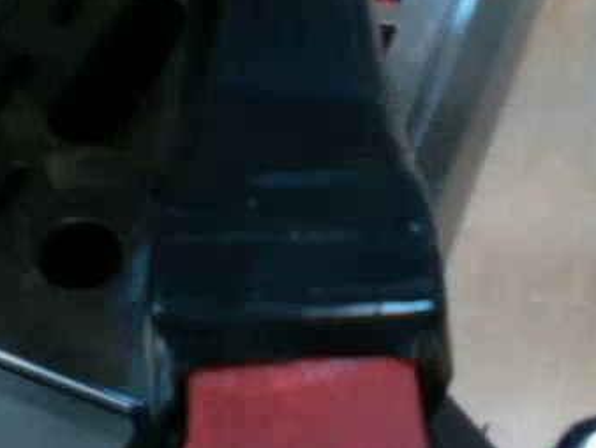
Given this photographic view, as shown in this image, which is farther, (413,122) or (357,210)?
(413,122)

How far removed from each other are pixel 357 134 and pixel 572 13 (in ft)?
0.965

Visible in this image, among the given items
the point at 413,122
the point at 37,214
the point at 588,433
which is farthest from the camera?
the point at 413,122

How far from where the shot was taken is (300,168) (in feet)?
0.325

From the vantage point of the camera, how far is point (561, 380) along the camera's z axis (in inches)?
11.30

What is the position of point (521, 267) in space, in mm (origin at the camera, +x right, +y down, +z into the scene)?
(64, 12, 308)

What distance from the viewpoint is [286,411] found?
0.086 meters

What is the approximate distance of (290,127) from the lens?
10.2cm

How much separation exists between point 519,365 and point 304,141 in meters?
0.201

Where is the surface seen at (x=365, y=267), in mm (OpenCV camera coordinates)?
(6, 4, 92)

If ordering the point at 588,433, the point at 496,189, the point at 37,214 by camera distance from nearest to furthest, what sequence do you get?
the point at 588,433
the point at 37,214
the point at 496,189

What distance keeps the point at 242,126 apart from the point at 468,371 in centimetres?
19.7

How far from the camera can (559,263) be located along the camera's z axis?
310mm

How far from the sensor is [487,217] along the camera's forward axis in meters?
0.318

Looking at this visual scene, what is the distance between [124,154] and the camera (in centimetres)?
24.8

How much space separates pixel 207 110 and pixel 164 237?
0.054 ft

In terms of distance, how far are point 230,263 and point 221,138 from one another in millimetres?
15

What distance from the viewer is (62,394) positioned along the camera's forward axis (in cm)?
21.2

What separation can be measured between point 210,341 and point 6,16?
0.671 feet

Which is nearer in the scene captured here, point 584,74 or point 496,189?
point 496,189

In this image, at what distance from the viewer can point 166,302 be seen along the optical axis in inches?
3.47

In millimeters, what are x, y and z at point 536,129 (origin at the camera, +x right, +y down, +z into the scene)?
(75, -30, 341)

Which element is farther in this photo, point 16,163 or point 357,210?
point 16,163
